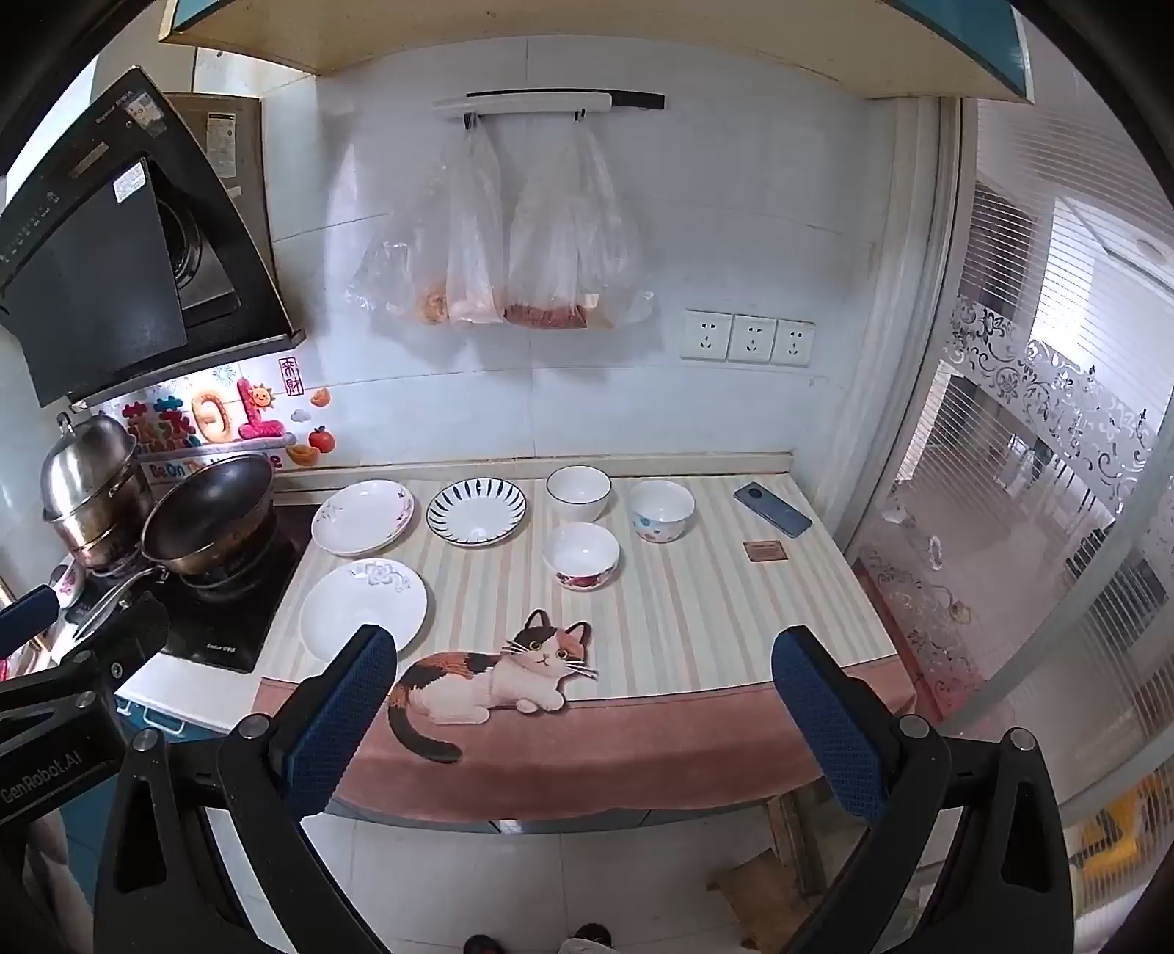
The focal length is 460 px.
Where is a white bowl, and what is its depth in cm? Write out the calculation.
Location: (580, 555)
Edge pixels: (543, 556), (619, 556)
Apparent size = 619 - 543 = 76 px
Real size ~ 12.5 cm
Depth = focal length * real size / apparent size = 460 * 12.5 / 76 = 75.7 cm
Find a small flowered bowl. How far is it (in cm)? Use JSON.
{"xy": [662, 508], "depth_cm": 81.2}
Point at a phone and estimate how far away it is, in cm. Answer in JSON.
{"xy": [776, 511], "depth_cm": 84.4}
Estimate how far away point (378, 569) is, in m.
0.690
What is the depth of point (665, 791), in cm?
51.7
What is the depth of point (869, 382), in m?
0.690
